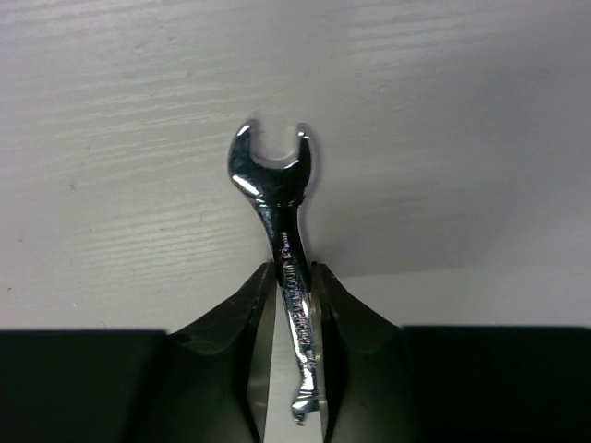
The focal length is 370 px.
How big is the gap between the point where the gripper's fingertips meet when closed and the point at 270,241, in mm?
19

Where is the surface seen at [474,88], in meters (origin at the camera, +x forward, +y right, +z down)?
(0.117, 0.059, -0.043)

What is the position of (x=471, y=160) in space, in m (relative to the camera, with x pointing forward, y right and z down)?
(0.128, 0.063, -0.021)

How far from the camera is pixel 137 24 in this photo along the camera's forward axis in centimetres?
11.1

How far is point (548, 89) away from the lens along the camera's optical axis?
117mm

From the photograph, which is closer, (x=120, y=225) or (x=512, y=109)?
(x=512, y=109)

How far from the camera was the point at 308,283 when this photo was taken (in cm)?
14.5

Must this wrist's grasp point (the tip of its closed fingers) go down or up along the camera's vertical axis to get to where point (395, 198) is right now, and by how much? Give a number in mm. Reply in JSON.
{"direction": "up", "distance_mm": 29}

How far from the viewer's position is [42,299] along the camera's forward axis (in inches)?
6.21

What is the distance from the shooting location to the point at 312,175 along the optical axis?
131 mm

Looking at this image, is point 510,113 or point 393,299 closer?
point 510,113

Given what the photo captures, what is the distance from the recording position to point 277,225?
13.5cm

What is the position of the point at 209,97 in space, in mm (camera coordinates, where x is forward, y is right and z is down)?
(120, -28, -41)

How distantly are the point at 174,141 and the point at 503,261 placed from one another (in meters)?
0.135

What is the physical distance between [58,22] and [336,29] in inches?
3.39

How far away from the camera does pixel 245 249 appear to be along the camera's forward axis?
0.145 metres

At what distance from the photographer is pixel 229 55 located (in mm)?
115

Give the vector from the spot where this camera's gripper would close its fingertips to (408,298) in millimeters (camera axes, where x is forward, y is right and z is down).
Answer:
(5, 49, 12)

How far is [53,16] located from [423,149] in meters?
0.126

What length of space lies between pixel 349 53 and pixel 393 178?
0.045 meters

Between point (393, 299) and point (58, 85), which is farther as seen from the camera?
point (393, 299)

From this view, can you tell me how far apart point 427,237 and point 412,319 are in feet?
0.133

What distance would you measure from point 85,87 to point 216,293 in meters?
0.091

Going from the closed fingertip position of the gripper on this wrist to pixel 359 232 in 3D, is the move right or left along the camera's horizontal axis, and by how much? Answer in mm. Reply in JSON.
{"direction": "right", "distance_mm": 26}

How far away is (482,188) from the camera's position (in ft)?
0.433
